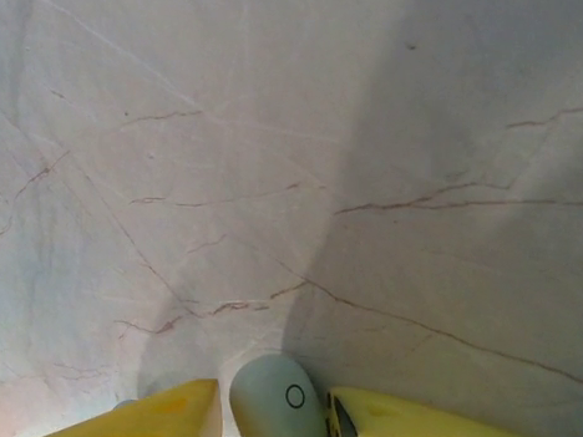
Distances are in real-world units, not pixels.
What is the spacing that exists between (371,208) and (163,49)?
1.92 inches

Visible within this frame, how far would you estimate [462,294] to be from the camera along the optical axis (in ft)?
0.230

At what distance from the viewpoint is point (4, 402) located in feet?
0.692

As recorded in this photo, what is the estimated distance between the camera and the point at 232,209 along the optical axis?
92mm

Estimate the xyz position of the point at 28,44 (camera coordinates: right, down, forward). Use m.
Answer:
(-0.064, -0.042, 0.115)

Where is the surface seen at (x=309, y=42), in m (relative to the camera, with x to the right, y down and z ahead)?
(0.003, -0.026, 0.072)

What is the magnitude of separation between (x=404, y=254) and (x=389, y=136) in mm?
18

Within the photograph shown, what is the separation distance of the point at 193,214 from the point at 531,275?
0.061 m

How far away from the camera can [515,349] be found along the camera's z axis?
0.068 metres

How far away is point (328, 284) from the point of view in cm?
8.4

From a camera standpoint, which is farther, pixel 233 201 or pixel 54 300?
pixel 54 300

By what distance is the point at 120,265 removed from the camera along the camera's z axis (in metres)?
0.120

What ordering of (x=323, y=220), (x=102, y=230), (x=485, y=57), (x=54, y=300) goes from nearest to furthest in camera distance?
(x=485, y=57)
(x=323, y=220)
(x=102, y=230)
(x=54, y=300)

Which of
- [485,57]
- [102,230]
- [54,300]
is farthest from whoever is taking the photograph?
[54,300]

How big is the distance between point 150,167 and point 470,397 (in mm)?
73

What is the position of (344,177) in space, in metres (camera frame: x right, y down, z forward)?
(0.008, -0.006, 0.076)

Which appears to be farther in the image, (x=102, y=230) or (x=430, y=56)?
(x=102, y=230)

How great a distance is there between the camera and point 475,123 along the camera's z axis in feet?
0.205

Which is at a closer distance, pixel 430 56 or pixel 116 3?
pixel 430 56

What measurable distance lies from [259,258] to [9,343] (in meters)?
0.144

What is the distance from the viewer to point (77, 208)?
12.4 centimetres

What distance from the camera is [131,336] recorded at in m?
0.127

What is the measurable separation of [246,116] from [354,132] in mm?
21
